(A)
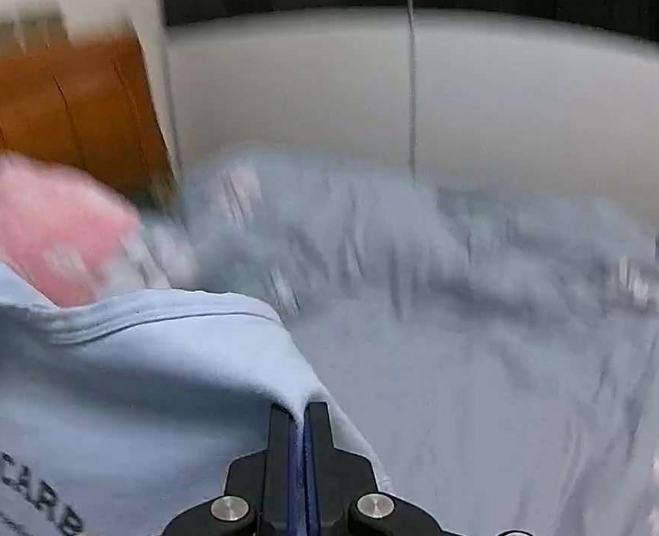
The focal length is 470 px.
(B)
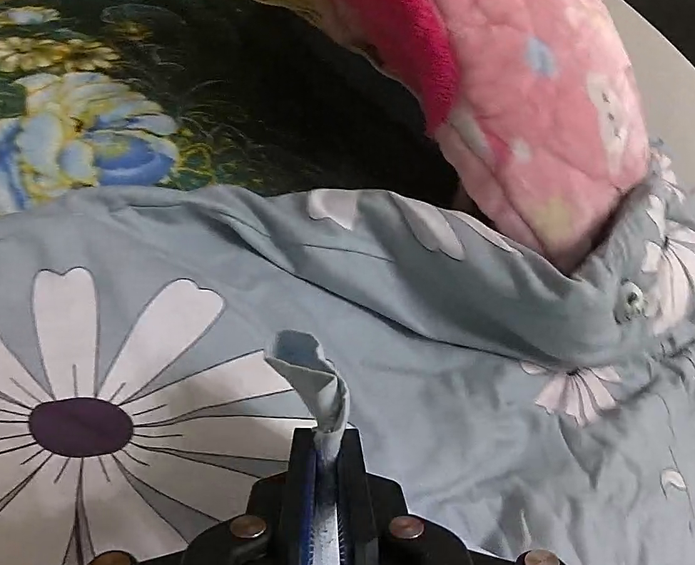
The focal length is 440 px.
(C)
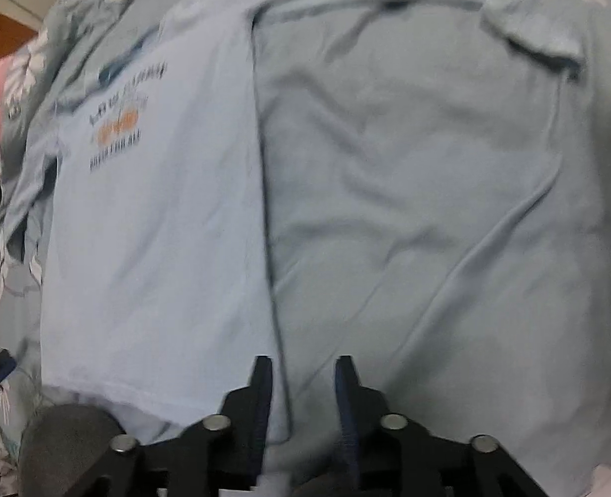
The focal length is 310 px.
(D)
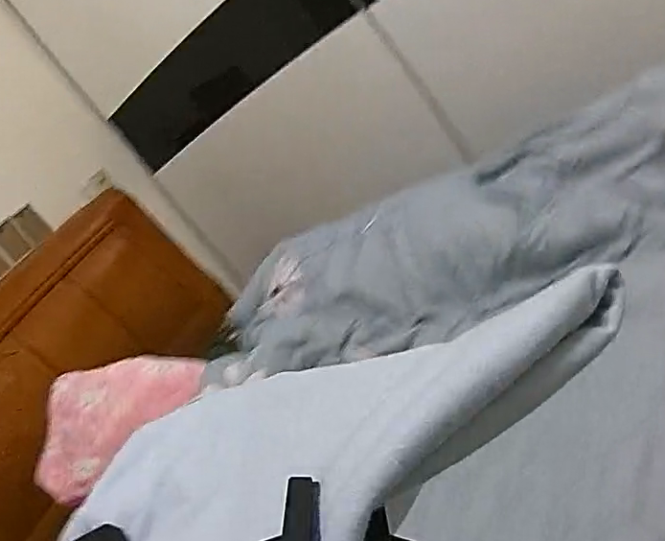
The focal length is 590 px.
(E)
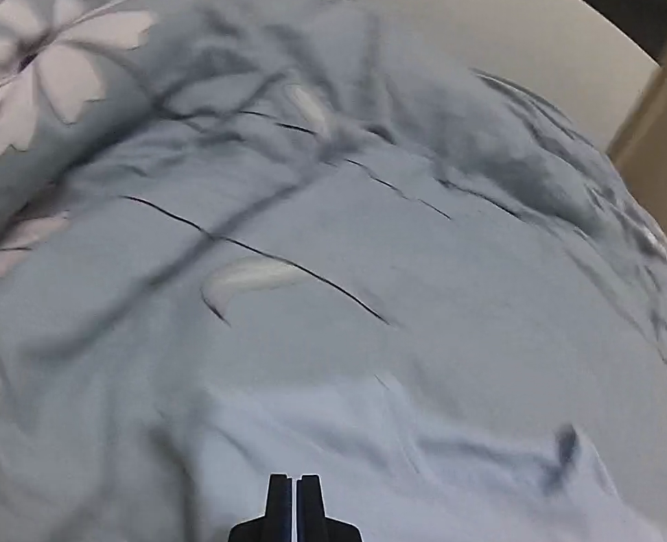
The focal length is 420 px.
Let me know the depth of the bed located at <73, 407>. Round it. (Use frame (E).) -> 6 inches.
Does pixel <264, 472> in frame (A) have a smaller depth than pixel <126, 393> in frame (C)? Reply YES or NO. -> YES.
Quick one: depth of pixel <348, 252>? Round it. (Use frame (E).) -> 12 inches.
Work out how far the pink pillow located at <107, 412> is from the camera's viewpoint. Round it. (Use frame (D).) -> 39 inches.
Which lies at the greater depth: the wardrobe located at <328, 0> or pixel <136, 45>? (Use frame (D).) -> Pixel <136, 45>.
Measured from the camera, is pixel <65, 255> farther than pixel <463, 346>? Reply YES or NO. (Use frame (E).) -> NO.
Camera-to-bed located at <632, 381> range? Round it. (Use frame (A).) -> 23 inches.
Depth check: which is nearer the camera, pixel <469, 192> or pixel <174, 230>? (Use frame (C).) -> Pixel <469, 192>.
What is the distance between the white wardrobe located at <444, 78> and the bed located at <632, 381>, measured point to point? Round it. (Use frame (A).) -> 46 inches.
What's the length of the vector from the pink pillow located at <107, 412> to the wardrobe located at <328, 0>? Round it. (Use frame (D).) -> 50 inches.
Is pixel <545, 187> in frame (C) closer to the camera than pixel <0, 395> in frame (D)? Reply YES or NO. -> YES.
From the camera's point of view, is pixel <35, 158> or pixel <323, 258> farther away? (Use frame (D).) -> Pixel <35, 158>.
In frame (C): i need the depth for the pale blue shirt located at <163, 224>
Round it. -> 8 inches.
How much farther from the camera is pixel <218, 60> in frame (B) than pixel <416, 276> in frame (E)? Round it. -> 6 inches.
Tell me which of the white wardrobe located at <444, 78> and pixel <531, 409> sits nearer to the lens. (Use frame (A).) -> Pixel <531, 409>.
